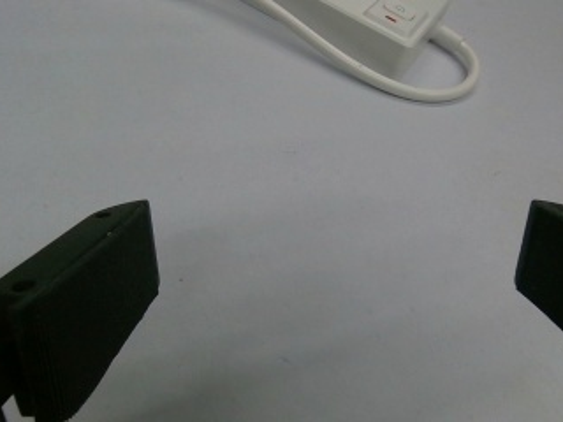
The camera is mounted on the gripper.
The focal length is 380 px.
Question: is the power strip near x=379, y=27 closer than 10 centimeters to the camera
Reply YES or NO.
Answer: NO

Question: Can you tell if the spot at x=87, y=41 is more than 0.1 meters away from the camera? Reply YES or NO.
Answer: YES

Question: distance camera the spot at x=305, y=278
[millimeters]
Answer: ~140 millimeters

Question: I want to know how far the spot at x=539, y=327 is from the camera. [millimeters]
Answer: ~144 millimeters

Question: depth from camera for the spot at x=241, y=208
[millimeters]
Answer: ~152 millimeters

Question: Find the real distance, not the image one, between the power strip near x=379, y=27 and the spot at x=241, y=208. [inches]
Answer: ~5.1 inches

